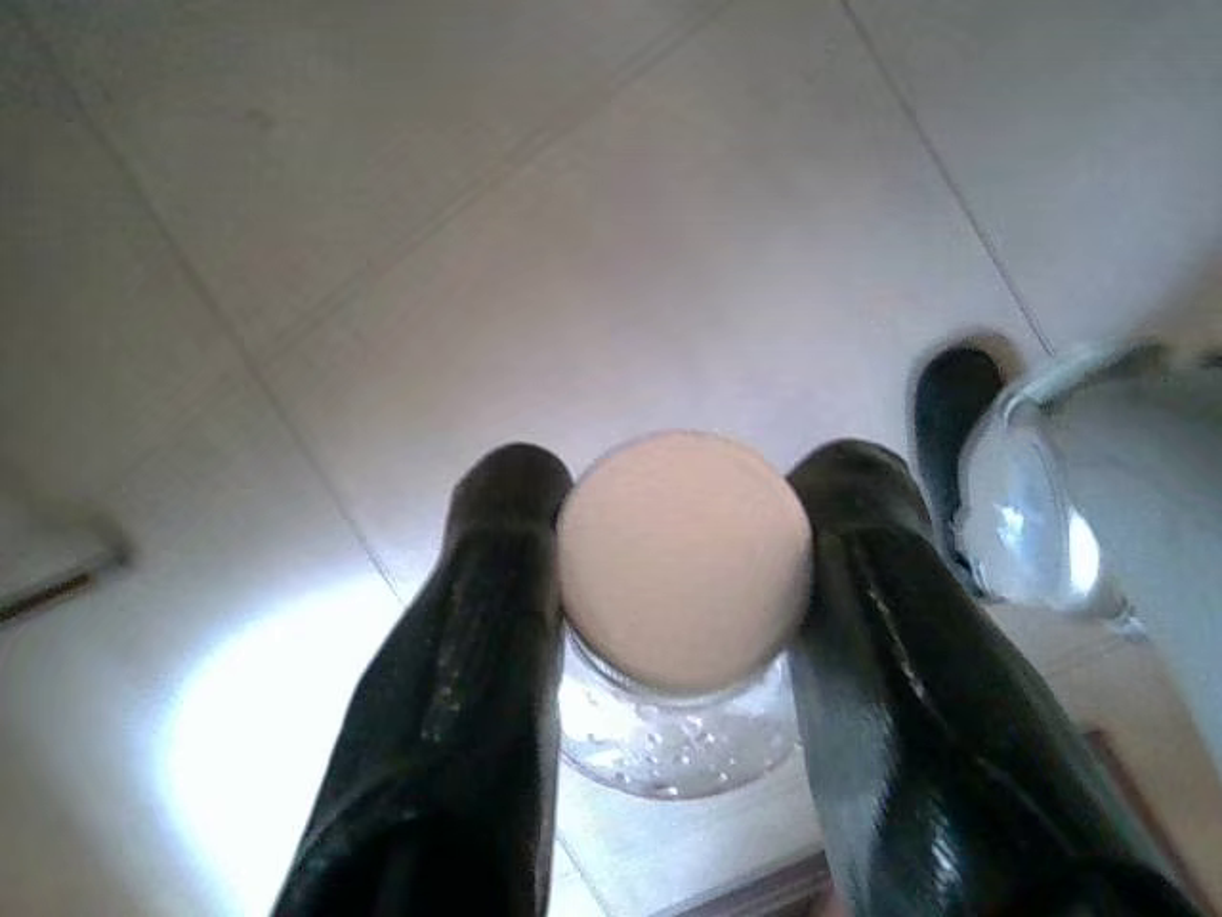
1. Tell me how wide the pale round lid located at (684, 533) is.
Around 2.6cm across.
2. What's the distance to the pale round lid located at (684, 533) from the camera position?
That's 8.4cm.
